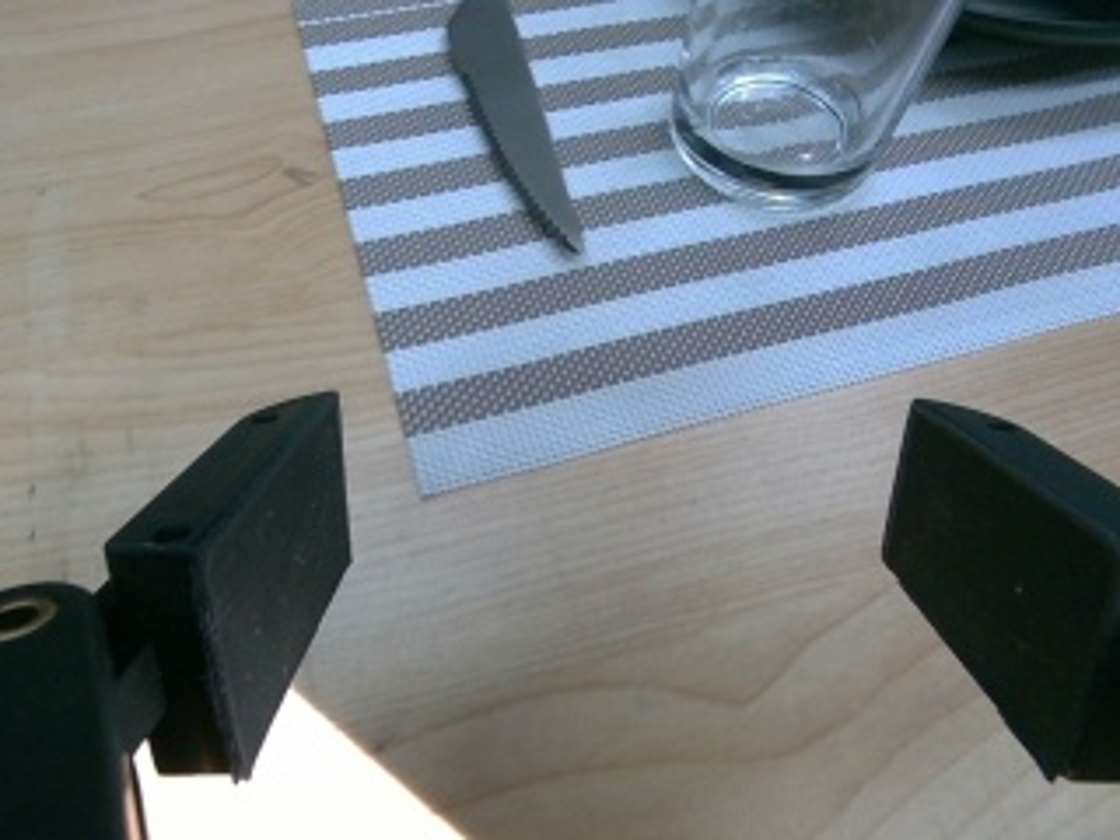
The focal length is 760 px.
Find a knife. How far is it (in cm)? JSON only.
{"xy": [484, 43], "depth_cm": 22.4}
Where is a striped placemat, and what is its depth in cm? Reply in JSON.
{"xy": [1076, 194], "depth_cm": 20.7}
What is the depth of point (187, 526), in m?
0.069
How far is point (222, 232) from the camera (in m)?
0.189
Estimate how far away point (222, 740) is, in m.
0.071
